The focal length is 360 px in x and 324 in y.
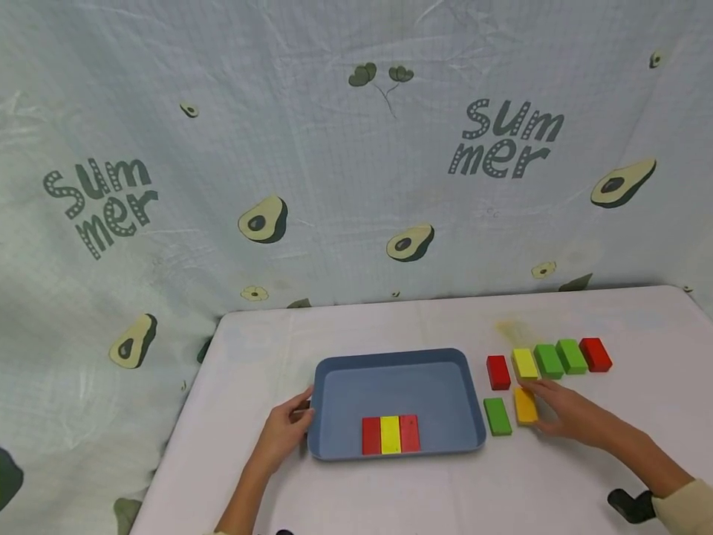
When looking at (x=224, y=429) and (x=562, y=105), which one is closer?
(x=562, y=105)

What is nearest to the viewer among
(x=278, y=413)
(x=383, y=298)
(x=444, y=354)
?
(x=278, y=413)

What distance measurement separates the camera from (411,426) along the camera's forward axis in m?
0.560

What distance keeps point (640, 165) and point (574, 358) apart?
374 mm

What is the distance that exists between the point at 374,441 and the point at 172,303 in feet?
1.434

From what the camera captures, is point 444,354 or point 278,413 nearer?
point 278,413

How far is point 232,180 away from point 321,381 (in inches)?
16.09

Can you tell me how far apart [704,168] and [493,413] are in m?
0.560

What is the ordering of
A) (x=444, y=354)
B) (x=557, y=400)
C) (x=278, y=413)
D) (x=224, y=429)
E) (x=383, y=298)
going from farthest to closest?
(x=383, y=298) → (x=444, y=354) → (x=224, y=429) → (x=278, y=413) → (x=557, y=400)

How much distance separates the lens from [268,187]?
0.575 meters

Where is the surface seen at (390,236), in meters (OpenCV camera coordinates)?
(0.064, -0.065, 0.667)

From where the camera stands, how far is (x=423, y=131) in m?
0.523

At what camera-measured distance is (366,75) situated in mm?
474

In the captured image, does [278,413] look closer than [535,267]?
Yes

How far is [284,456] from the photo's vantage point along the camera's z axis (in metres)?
0.503

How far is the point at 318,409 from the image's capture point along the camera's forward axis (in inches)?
23.95

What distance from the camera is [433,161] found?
55.6 cm

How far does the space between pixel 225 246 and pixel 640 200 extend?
75.0 centimetres

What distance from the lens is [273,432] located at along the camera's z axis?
19.95 inches

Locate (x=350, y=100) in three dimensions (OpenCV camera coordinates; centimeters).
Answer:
(-0.8, -25.7, 49.5)

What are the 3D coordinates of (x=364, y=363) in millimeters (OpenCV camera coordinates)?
(16, 200, 667)

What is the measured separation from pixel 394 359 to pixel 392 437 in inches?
6.23

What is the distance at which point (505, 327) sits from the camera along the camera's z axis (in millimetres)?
696
